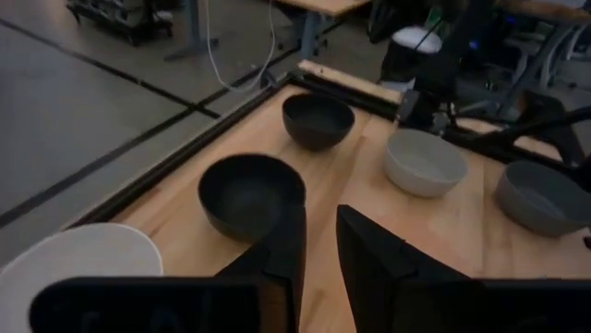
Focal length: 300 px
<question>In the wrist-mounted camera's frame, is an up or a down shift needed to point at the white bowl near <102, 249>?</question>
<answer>down</answer>
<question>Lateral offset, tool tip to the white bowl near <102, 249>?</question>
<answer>left: 0.238 m</answer>
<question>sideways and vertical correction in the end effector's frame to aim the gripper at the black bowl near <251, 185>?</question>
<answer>left: 0.086 m, then down: 0.133 m</answer>
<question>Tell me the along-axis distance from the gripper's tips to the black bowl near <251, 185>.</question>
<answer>0.348 m</answer>
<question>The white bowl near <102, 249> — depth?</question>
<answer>0.344 m</answer>
